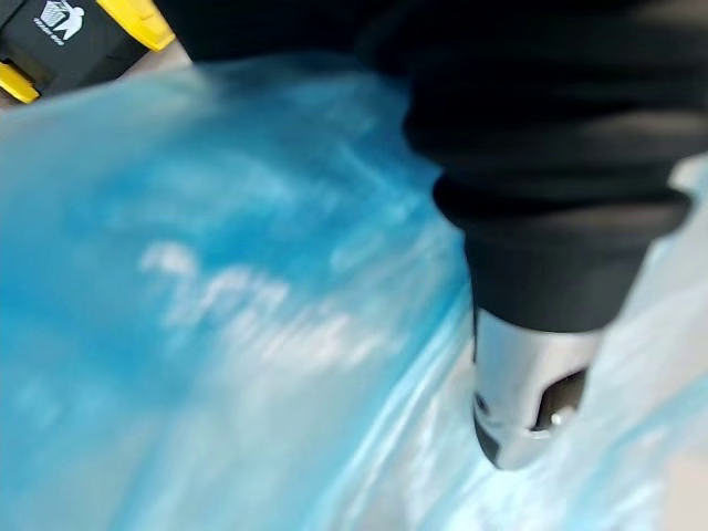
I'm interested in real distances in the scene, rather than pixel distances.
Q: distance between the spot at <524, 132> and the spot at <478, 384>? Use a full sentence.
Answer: Measured in 3D, the distance from the spot at <524, 132> to the spot at <478, 384> is 82 mm.
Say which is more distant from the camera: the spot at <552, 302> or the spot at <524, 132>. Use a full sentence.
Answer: Comparing the spot at <524, 132> and the spot at <552, 302>, the more distant object is the spot at <552, 302>.
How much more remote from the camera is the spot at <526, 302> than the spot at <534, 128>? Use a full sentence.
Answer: Along the optical axis, the spot at <526, 302> is offset behind the spot at <534, 128> by 26 mm.
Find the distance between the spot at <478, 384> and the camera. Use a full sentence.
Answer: The distance from the camera to the spot at <478, 384> is 114 mm.
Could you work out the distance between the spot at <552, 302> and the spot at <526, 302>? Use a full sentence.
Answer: As the crow flies, the spot at <552, 302> to the spot at <526, 302> is 6 mm.
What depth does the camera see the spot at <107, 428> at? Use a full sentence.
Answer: Looking through the camera, the spot at <107, 428> is about 124 mm away.
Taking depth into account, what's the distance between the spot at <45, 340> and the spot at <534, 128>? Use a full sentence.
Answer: Measured point to point, the spot at <45, 340> and the spot at <534, 128> are 169 mm apart.
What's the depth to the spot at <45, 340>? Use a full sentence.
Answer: The photo places the spot at <45, 340> at a depth of 123 mm.
